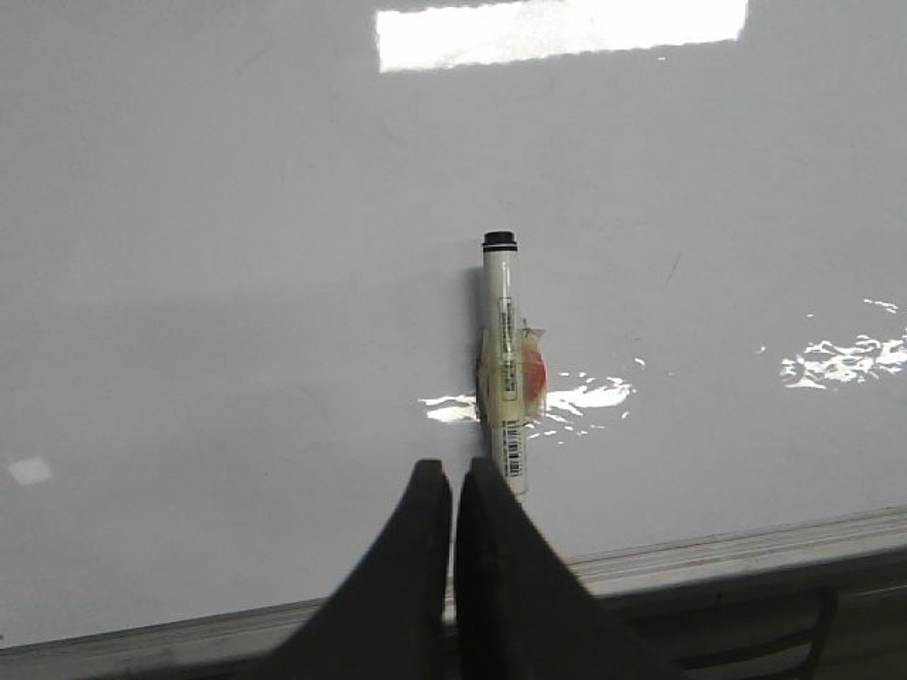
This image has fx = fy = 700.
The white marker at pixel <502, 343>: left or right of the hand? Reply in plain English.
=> From the hand's current position, the white marker at pixel <502, 343> is to the right.
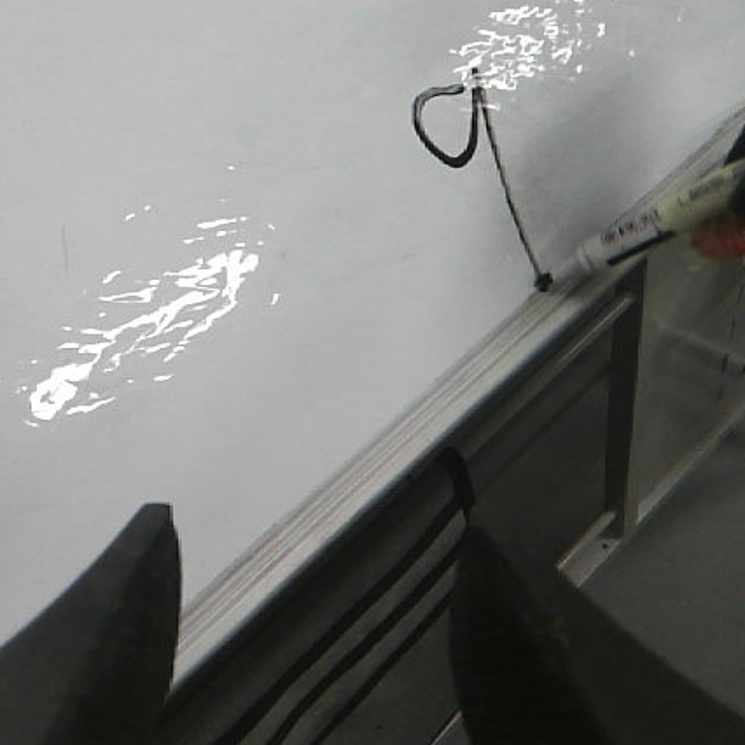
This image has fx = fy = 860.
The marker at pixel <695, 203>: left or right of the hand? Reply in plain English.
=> From the hand's current position, the marker at pixel <695, 203> is to the right.
